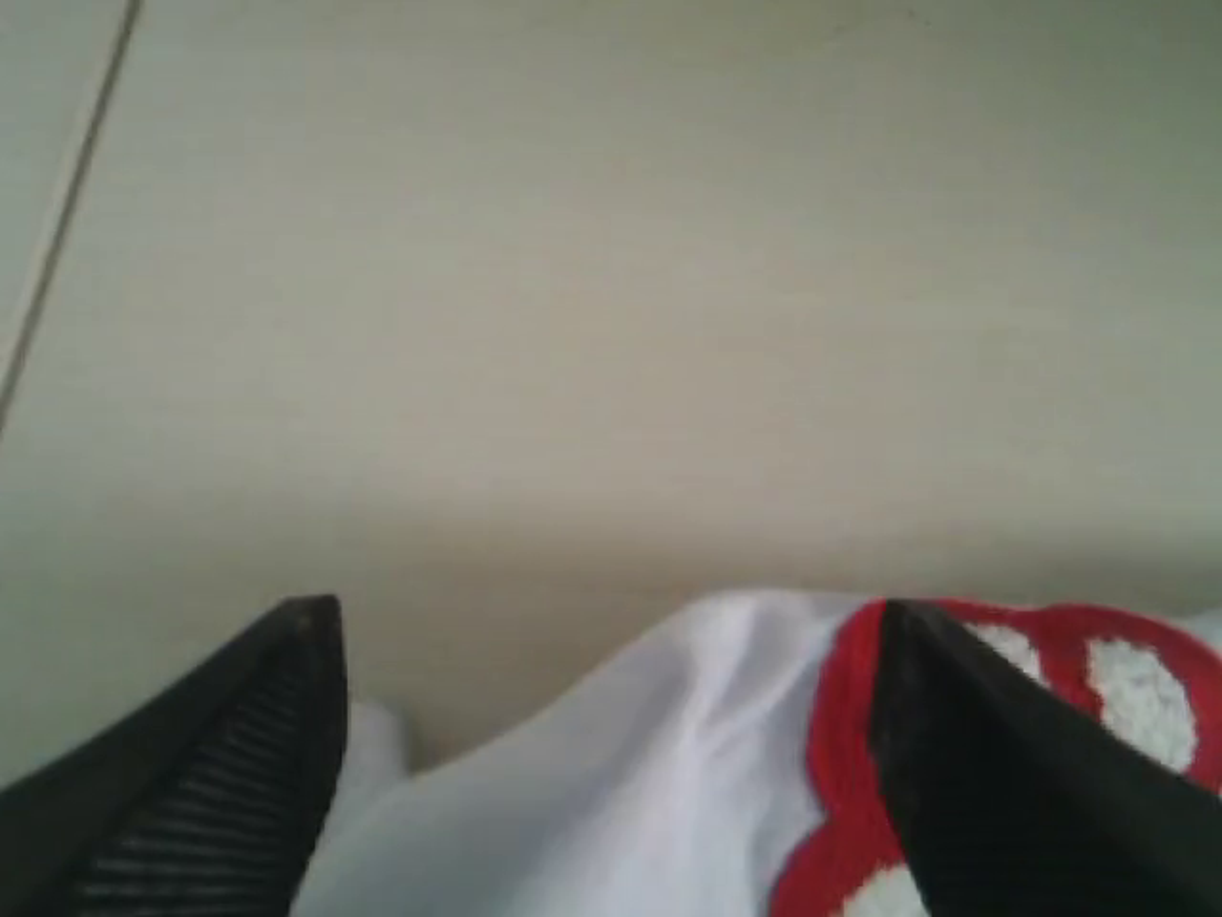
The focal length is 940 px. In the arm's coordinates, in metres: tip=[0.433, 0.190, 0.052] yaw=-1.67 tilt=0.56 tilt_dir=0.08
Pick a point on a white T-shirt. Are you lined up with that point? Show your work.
White T-shirt: pixel (631, 805)
Spot straight below the gripper: (659, 640)
Gap right in the image ≈ -0.006 m
Gap up in the image ≈ -0.032 m
Image right, in the arm's axes = (cos(yaw), sin(yaw)) = (cos(-1.67), sin(-1.67)) = (-0.099, -0.995)
Image up, in the arm's axes = (-sin(yaw), cos(yaw)) = (0.995, -0.099)
Move = gap right × image right + gap up × image up = -0.006 × (-0.099, -0.995) + (-0.032) × (0.995, -0.099) = (-0.031, 0.009) m
Target = tip + move = (0.433, 0.190) + (-0.031, 0.009) = (0.402, 0.199) m
Distance to move = √((-0.031)² + 0.009²) = 0.032 m
Lined up (within 0.02 m)? 0.032 ≥ 0.02, so no
